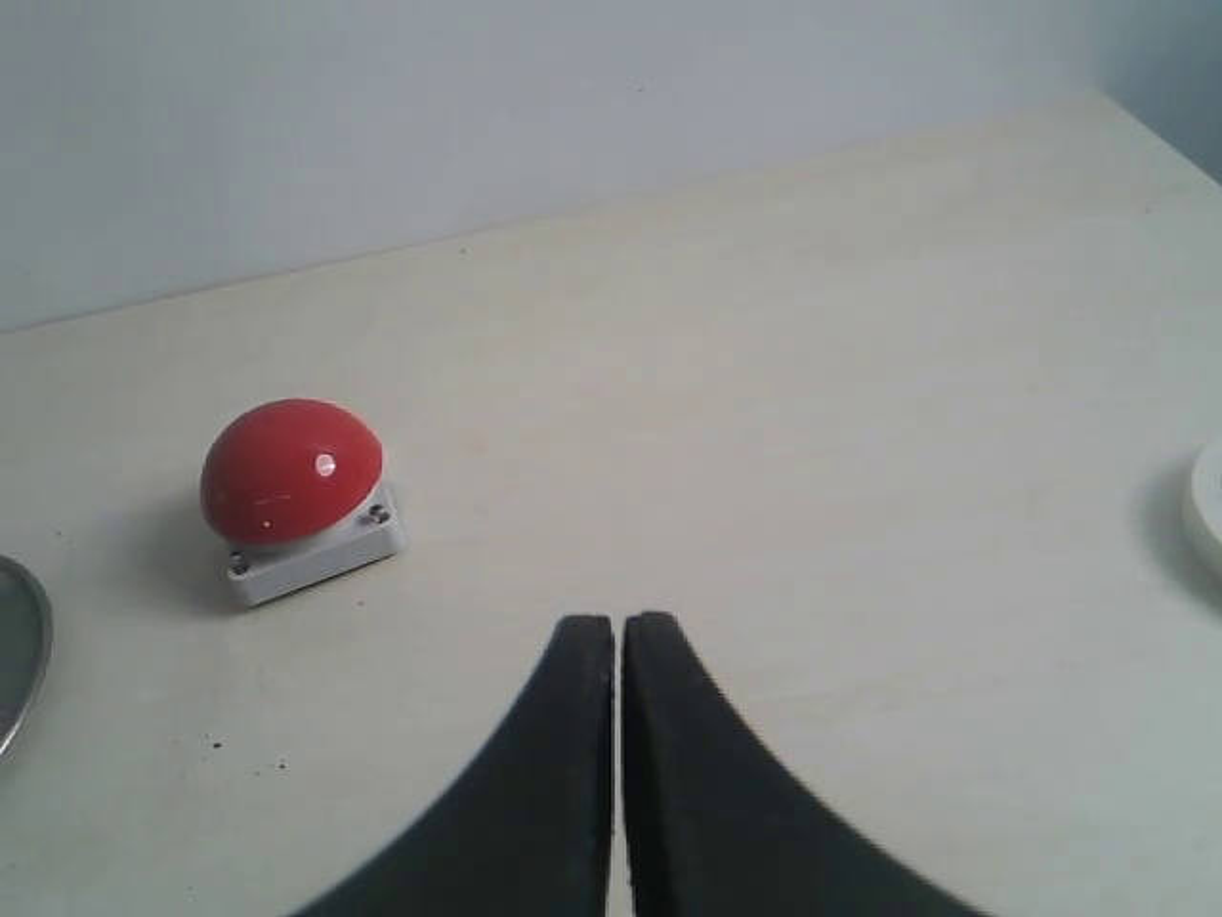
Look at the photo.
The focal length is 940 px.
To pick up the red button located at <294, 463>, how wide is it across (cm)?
8.2 cm
